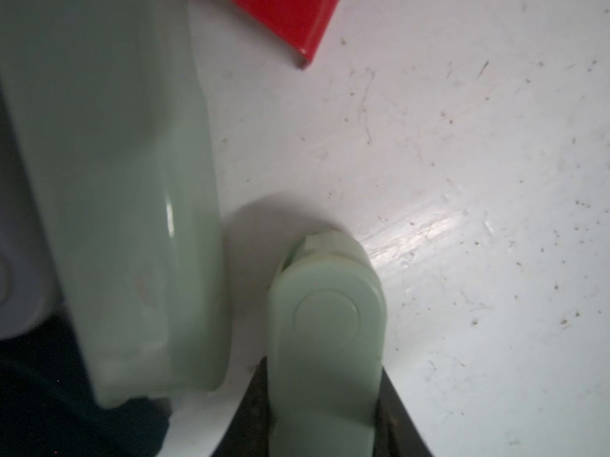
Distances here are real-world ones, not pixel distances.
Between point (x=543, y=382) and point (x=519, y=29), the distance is 5.3 inches.
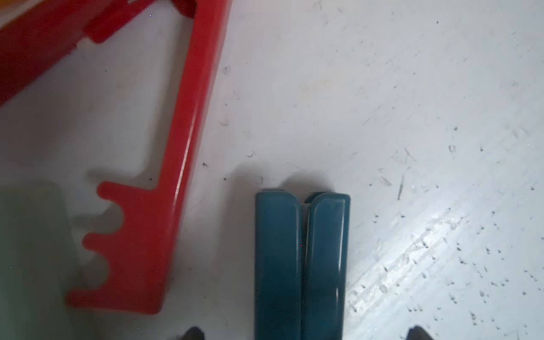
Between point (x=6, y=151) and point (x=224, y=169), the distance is 3.5 inches.
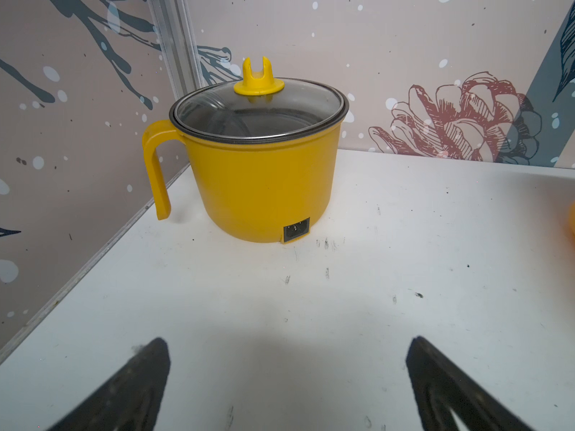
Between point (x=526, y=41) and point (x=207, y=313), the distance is 20.4 inches.
